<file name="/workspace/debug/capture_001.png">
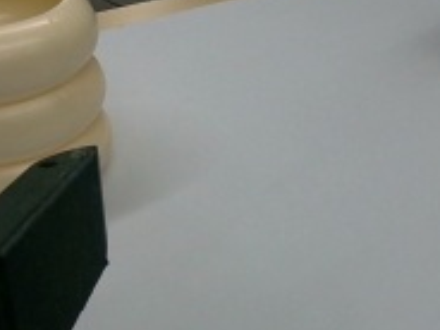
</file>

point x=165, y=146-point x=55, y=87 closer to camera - point x=55, y=87
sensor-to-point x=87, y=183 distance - 10 centimeters
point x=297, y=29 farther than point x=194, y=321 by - 26 centimeters
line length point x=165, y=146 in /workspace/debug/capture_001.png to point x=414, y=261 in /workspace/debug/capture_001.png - 20 centimeters
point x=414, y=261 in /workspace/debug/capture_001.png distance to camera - 24 centimeters
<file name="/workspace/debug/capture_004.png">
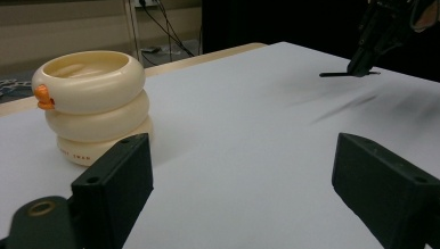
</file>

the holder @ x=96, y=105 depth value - 24 centimeters
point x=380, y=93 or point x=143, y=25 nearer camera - point x=380, y=93
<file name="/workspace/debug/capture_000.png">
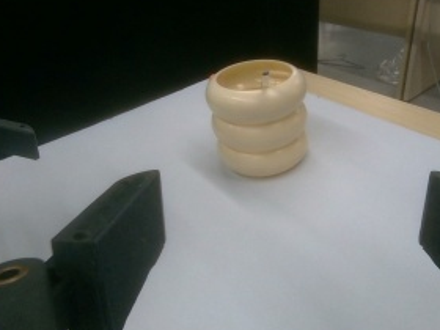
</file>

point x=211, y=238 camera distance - 31 centimeters
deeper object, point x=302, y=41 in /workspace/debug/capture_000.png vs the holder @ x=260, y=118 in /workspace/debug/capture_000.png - point x=302, y=41 in /workspace/debug/capture_000.png
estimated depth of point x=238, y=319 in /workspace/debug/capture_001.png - 25 centimeters
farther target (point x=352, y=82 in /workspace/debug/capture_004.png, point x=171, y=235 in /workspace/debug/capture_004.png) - point x=352, y=82 in /workspace/debug/capture_004.png
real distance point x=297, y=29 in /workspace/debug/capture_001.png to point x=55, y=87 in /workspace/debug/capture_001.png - 31 centimeters
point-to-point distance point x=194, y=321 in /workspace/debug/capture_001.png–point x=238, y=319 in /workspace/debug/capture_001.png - 2 centimeters
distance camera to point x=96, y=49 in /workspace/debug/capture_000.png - 94 centimeters
